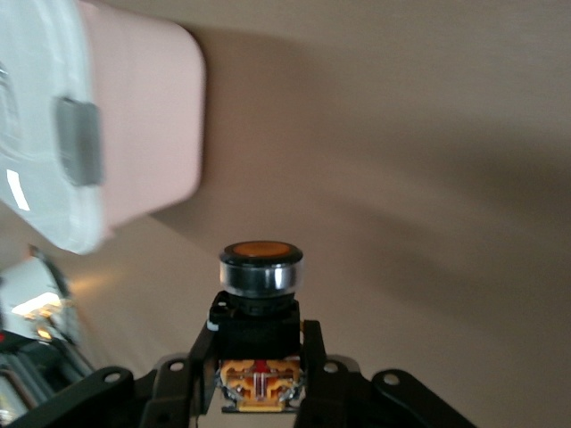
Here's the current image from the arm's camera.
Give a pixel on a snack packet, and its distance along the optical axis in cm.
I don't see a snack packet.

Find a switch and give the pixel.
(260, 312)

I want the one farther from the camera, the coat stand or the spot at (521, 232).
I can't tell, because I don't see any coat stand.

